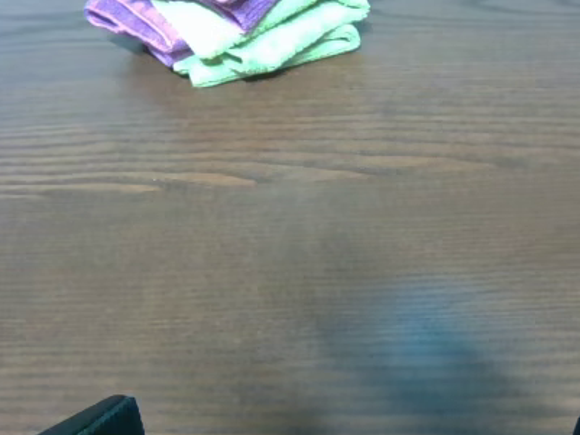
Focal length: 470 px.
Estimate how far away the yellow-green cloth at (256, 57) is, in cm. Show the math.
Physical span ≈ 14.9 cm
Endpoints: (186, 74), (357, 33)
Span in pixels = √((357 - 186)² + (74 - 33)²) = 176 px
Distance from the camera = focal length × physical span / span in pixels = 470 × 14.9 / 176 = 39.8 cm
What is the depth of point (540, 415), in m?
0.211
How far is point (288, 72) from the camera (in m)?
0.395
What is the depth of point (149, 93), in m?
0.379
